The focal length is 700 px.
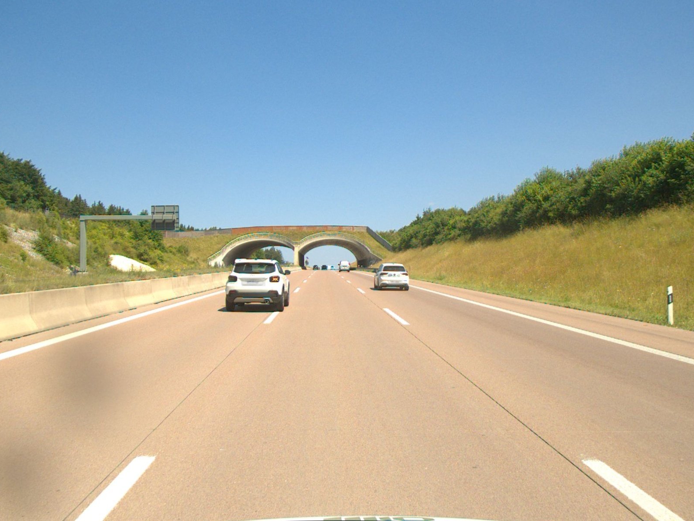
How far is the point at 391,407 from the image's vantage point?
296 inches

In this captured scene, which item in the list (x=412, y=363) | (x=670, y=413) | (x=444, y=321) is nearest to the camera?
(x=670, y=413)

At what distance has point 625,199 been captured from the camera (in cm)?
4616

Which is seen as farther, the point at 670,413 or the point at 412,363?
the point at 412,363

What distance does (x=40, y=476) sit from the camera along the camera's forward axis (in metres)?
5.04

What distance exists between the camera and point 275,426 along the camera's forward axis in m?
6.53

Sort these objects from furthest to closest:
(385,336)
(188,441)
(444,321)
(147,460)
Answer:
(444,321) > (385,336) > (188,441) > (147,460)

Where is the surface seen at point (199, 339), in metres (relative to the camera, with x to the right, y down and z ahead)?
(-2.88, 1.47, 13.63)

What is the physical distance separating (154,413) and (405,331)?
9.08 meters

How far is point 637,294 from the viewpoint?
27.0 meters

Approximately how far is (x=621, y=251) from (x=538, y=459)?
32.8 m

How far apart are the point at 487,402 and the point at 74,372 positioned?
18.2 ft

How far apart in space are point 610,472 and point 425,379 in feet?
13.5

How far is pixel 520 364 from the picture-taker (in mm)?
10667

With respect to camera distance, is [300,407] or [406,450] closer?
[406,450]

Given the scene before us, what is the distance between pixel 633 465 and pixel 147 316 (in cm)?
1573

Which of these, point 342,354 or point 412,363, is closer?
point 412,363

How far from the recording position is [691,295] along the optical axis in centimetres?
2435

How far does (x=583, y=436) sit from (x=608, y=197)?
45.5 metres

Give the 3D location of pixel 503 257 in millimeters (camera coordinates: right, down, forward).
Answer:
(12220, -210, 54642)

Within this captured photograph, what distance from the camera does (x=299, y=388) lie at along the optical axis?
851 cm

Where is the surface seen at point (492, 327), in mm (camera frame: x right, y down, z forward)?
(3463, 1525, 16773)

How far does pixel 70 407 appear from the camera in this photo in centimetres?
731
